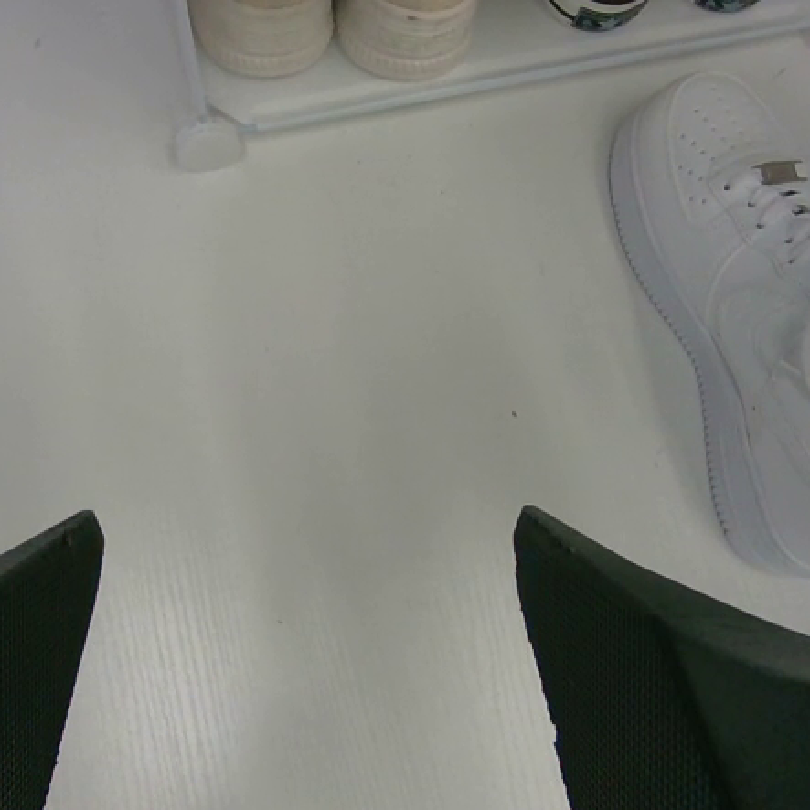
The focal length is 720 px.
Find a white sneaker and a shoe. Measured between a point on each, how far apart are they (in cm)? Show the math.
White sneaker: pixel (772, 302), depth ≈ 33.2 cm
Shoe: pixel (403, 37), depth ≈ 38.8 cm
Offset in the image plane ≈ 22.7 cm
Depth offset = 38.8 - 33.2 = 5.6 cm
Distance = √(offset in the image plane² + depth offset²) = √(22.7² + 5.6²) = 23.4 cm
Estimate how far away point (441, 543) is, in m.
0.382
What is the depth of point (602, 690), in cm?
10.2
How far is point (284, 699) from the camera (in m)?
0.365
